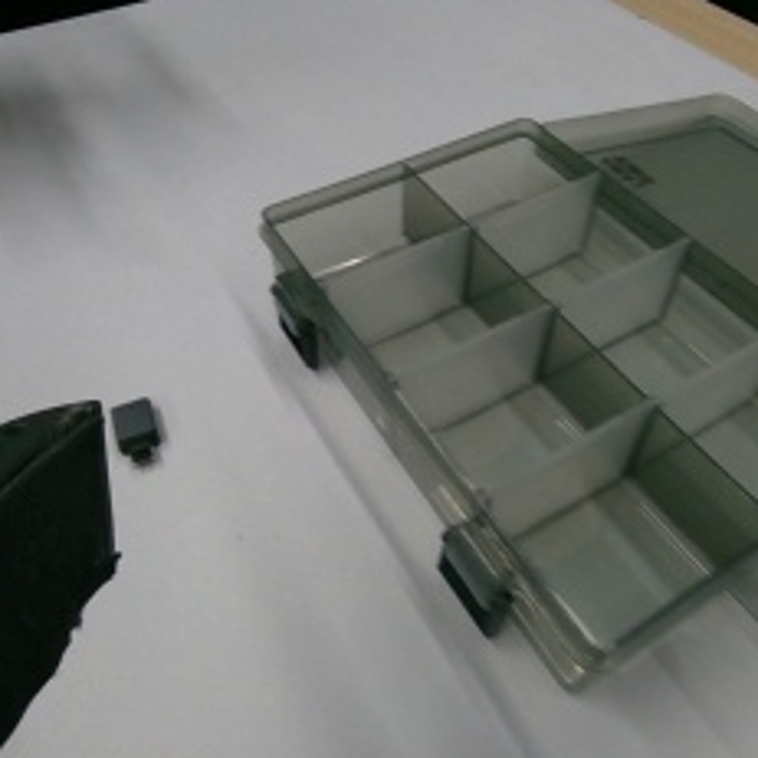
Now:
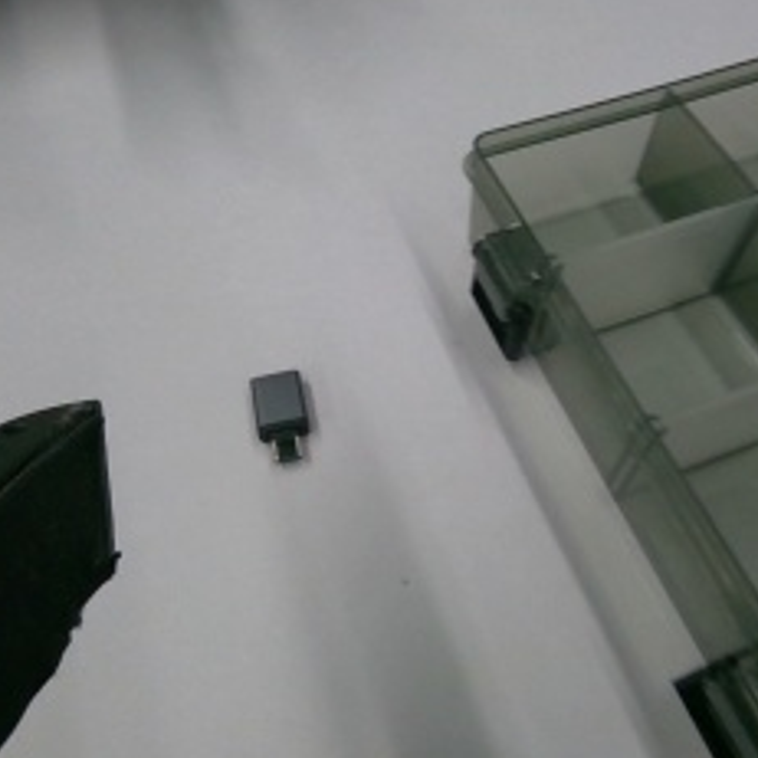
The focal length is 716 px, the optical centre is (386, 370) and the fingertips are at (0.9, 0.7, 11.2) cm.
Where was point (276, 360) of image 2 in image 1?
[131, 394]
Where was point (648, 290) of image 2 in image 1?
[412, 306]
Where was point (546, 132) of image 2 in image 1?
[315, 203]
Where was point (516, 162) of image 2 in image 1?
[297, 227]
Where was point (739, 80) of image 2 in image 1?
[458, 154]
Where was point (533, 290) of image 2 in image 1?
[311, 308]
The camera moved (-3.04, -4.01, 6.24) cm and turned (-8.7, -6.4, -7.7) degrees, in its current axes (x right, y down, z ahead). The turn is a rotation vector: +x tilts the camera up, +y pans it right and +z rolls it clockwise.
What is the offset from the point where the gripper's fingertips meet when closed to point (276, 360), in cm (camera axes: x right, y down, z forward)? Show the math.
Same point in image 1: (131, 394)
Lens distortion: small
With the camera's turn undone = (131, 394) rotated by (8.7, 6.4, 7.7) degrees = (222, 258)
Disparity in y = 258 - 360 = -102 px
Pixels from centre = 258 - 370 = -112 px
Depth = (focal length * move down - pixels from centre * move ahead) / disparity = (716 * (-4.01) - (-112) * 6.24) / (-102) = (-2871.16 - (-698.88)) / (-102) = -2172.28 / (-102) = 21.3 cm
Right of the camera = (x - centre x) * depth / focal length = (276 - 386) * 21.3 / 716 = -3.3 cm
Down from the camera = (y - centre y) * depth / focal length = (360 - 370) * 21.3 / 716 = -0.3 cm
From the fingertips = (right, down, depth) - fingertips = (-3.3, -0.3, 21.3) - (0.9, 0.7, 11.2) = (-4.2, -1.0, 10.1) cm
Would the fingertips close on that exact spot? no
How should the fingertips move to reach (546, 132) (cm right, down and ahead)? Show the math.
Same point in image 1: (315, 203)
Lens distortion: small
With the camera's turn undone = (315, 203) rotated by (8.7, 6.4, 7.7) degrees = (425, 81)
Disparity in x = 425 - 546 = -121 px
Pixels from centre = 425 - 386 = 39 px
Depth = (focal length * move right - pixels from centre * move ahead) / disparity = (716 * (-3.04) - 39 * 6.24) / (-121) = (-2176.64 - 243.36) / (-121) = -2420 / (-121) = 20.0 cm
Right of the camera = (x - centre x) * depth / focal length = (546 - 386) * 20.0 / 716 = 4.5 cm
Down from the camera = (y - centre y) * depth / focal length = (132 - 370) * 20.0 / 716 = -6.6 cm
From the fingertips = (right, down, depth) - fingertips = (4.5, -6.6, 20.0) - (0.9, 0.7, 11.2) = (3.6, -7.3, 8.8) cm
Would the fingertips close on that exact spot? no
